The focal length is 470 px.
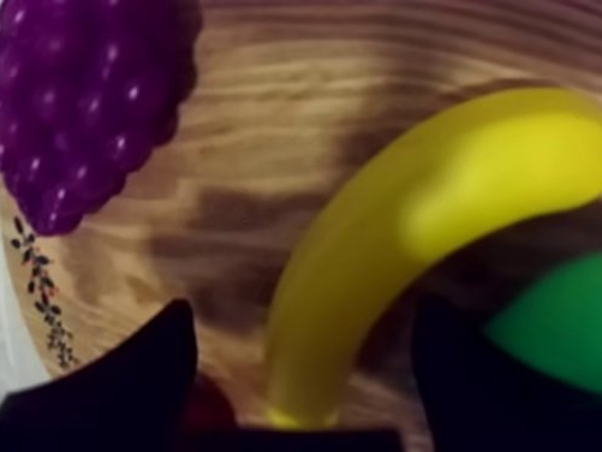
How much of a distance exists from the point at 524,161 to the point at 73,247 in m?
0.18

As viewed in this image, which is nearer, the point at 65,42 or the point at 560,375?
the point at 560,375

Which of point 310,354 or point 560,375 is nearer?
point 560,375

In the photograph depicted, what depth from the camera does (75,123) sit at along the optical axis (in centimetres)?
12.5

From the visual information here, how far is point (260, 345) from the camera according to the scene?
169 millimetres

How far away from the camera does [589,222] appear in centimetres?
11.7

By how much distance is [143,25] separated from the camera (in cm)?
12.0

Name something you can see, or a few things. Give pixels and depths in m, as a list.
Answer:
- banana (448,197): 0.097 m

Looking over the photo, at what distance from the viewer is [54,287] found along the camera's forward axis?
0.636ft

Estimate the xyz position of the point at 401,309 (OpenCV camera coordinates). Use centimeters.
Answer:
(3.2, 2.7, 14.7)

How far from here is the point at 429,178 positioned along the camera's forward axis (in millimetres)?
98

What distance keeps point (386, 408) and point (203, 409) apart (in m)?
0.07

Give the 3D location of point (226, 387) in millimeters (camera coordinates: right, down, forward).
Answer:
(-30, 65, 179)

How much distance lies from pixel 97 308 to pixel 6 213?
0.07 meters

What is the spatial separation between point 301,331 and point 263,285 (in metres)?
0.05

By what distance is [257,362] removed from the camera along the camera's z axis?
0.561ft

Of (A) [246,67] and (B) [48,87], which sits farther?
(A) [246,67]

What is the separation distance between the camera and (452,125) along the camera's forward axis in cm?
10.3
